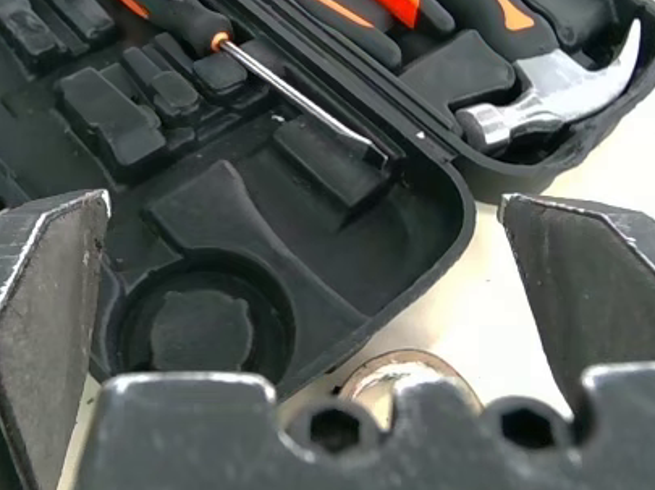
By my estimate, the surface at (502, 170) is two hundred thirty-nine millimetres from the camera.
The estimated depth of the slim black-and-orange screwdriver located at (178, 13) from the camera is two hundred sixty-seven millimetres.
A straight line from the slim black-and-orange screwdriver located at (178, 13) to the surface at (502, 170) would be one hundred forty-nine millimetres long.
Going straight from the surface at (319, 31) to the surface at (403, 256) covers one hundred three millimetres.
